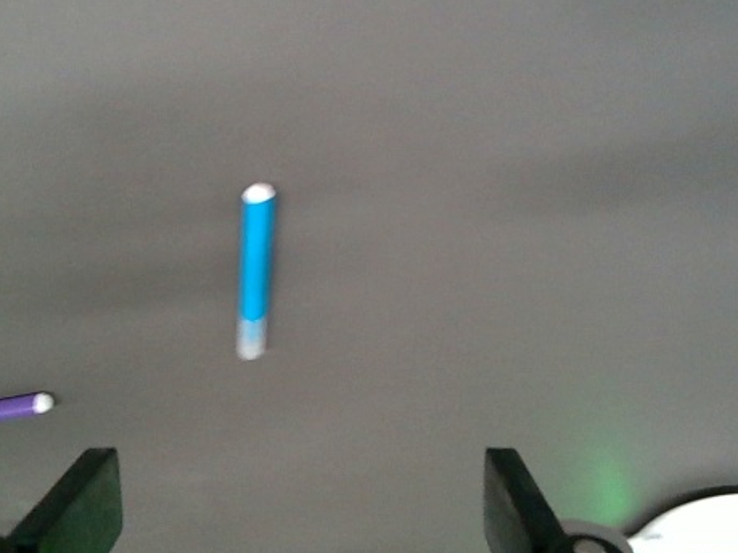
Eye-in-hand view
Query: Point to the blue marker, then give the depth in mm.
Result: (256, 272), 391 mm
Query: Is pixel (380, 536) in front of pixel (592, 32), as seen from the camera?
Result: no
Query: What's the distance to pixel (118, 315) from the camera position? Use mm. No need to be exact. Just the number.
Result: 416
